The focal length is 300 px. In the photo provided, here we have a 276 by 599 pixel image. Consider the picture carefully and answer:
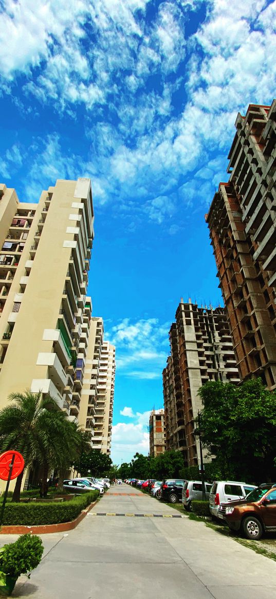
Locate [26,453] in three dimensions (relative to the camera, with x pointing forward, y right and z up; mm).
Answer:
(13180, -4828, -6675)

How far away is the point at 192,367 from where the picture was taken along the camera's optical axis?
64625mm

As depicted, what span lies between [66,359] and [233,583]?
3065cm

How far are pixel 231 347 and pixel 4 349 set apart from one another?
50.3m

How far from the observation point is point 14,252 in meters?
40.9

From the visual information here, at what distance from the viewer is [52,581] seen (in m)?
5.50

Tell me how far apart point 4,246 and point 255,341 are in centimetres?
3500

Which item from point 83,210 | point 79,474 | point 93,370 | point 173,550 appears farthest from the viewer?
point 93,370

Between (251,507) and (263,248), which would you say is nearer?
(251,507)

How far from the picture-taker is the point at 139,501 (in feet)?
92.8

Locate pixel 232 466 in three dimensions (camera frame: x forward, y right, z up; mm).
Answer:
(18641, 5790, -10195)

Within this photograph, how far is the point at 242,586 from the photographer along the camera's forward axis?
5723mm

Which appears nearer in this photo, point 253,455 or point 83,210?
point 253,455

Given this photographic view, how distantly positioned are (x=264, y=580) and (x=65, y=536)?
20.4ft

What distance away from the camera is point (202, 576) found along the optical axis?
6270 millimetres

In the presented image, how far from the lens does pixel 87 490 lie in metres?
26.2

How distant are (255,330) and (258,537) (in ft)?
89.1

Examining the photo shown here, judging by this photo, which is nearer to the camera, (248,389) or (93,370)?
(248,389)

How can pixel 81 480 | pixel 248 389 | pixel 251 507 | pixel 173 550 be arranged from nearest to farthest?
pixel 173 550 → pixel 251 507 → pixel 248 389 → pixel 81 480

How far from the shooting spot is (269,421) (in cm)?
1753

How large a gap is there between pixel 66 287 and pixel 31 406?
22.1 metres

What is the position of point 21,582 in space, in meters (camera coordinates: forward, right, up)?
(5.40, -2.06, -5.02)

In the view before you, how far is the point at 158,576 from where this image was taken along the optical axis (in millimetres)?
6117
